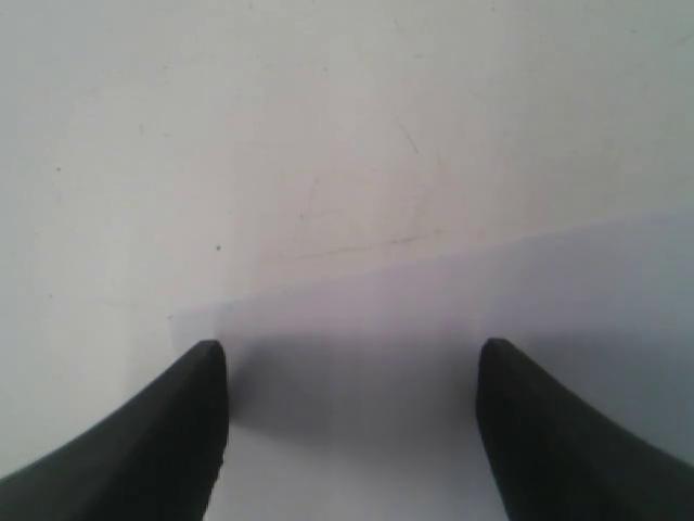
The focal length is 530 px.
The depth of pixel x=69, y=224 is 13.0 cm.
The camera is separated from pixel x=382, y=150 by 13.0 cm.
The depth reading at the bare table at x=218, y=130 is 13.0 cm.
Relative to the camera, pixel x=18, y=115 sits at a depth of 13.1 cm.
